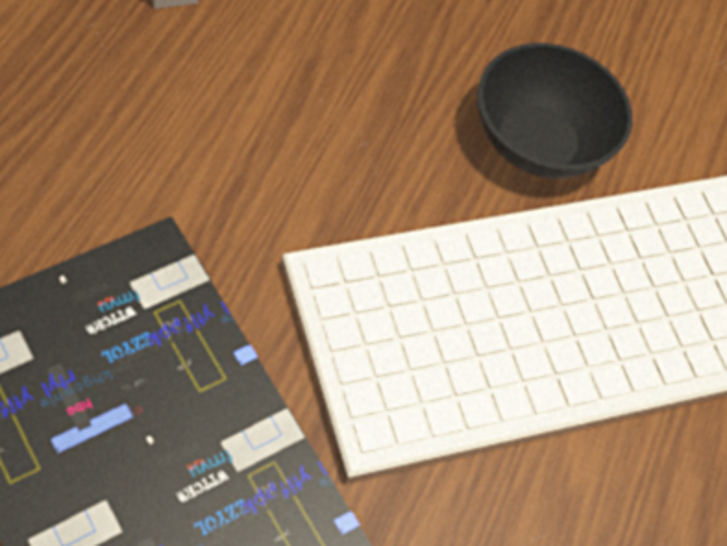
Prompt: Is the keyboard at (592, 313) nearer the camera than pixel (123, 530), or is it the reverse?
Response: Looks like pixel (123, 530).

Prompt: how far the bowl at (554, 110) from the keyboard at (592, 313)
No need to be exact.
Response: I get 15 centimeters.

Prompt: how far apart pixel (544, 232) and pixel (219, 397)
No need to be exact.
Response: Approximately 21 centimeters.

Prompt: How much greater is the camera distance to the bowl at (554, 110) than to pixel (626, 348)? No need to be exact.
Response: 9 centimeters more distance.

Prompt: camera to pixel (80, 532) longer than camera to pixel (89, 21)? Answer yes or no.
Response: no

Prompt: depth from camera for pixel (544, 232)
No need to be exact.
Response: That's 62 centimeters.

